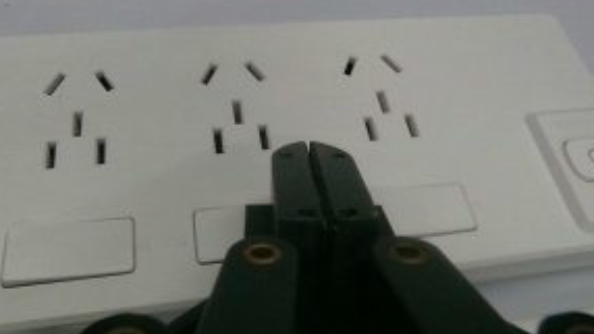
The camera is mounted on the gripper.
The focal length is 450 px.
With x increasing rightward, is the step dx from the image centre to the switch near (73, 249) positive? Return JSON.
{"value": "no"}
Which way, left or right, should the robot turn its wrist to bring the white power strip to the middle of the picture? Return JSON.
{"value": "left"}
